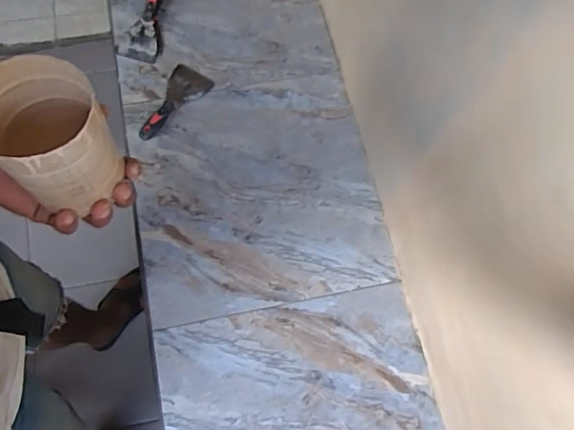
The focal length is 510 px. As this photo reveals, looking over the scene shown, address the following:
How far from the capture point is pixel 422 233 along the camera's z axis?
0.887 m

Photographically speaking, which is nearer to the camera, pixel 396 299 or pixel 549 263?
pixel 549 263

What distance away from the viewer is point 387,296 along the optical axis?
38.60 inches

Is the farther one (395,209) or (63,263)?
(63,263)

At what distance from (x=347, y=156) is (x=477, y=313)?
45.4cm

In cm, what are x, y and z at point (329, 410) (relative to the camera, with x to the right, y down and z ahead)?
(7.6, 35.1, 91.5)

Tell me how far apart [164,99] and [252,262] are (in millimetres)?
404

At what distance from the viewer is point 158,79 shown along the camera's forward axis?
1096mm

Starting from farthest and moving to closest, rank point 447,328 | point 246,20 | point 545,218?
point 246,20 → point 447,328 → point 545,218

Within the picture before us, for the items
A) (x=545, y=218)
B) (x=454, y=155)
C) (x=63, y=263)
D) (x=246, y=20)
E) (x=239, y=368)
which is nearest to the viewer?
(x=545, y=218)

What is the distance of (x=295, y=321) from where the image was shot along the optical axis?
0.958 m

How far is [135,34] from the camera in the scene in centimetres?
111.5

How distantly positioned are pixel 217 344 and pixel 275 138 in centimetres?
43.7

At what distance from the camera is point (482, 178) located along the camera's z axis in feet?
2.143

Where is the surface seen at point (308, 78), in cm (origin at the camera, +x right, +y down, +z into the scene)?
(4.7, -30.2, 112.6)

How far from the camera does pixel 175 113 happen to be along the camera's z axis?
42.21 inches

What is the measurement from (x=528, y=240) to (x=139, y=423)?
3.620 feet

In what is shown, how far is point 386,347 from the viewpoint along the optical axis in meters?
0.950

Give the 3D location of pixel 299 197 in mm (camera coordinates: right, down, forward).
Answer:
(26, -35, 1033)

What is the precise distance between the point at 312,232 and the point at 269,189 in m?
0.124

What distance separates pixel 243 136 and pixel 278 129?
77 millimetres

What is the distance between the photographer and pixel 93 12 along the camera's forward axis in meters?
1.796

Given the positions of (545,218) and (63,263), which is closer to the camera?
(545,218)
